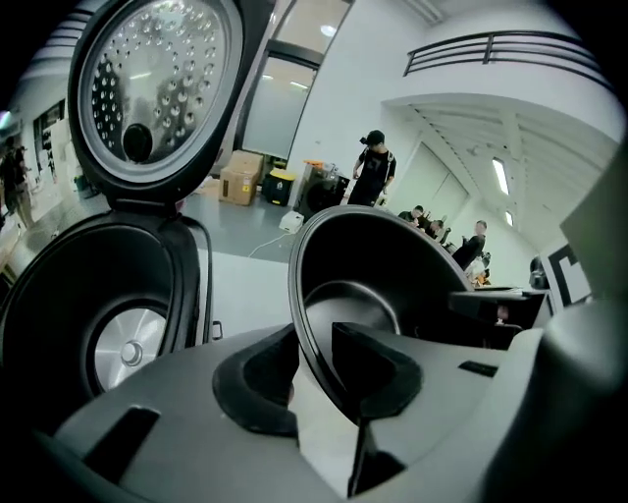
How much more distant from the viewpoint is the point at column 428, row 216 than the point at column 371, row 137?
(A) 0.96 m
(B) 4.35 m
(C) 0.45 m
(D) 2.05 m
D

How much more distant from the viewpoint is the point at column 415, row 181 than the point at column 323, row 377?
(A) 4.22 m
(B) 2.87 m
B

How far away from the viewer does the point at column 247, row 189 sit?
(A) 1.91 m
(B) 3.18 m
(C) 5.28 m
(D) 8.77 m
A

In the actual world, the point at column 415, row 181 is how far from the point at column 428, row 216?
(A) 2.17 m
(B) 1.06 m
B

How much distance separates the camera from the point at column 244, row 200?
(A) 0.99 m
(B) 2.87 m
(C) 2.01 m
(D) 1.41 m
C

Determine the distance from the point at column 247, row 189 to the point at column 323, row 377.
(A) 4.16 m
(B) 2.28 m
B

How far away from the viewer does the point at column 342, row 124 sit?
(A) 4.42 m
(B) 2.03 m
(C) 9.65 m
B

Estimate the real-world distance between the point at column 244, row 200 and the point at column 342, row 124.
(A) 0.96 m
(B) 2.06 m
B

